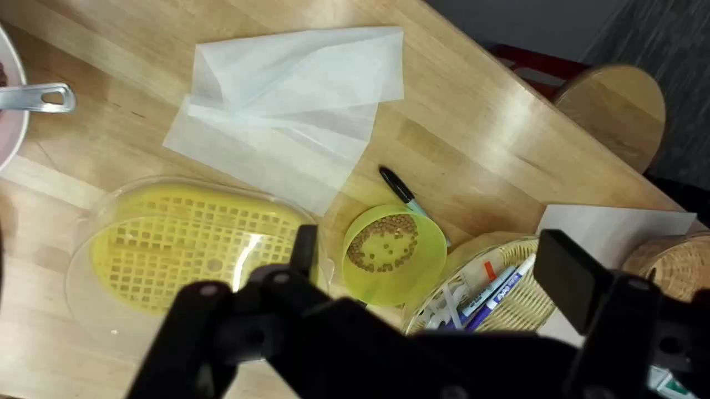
How far from the camera would you say the spot at pixel x=177, y=52 is in centimeters? Leave out the unit.
Answer:
39.7
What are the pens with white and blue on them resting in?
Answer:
They are in a woven basket.
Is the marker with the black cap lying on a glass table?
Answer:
No, the table it is lying on has a wooden surface.
Work out how far the spot at pixel x=81, y=56 is from the camera's viewpoint. Answer in centimeters. Leave out the unit.
Answer:
38.4
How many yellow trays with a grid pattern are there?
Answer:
There is one yellow tray with a grid pattern.
What is the distance between the camera and the yellow-green bowl at x=391, y=286 in centimeters? Leave out the unit.
Answer:
55.4
Which of these is closer to the viewer: the spot at pixel x=363, y=270 or the spot at pixel x=155, y=109?
Answer:
spot at pixel x=155, y=109
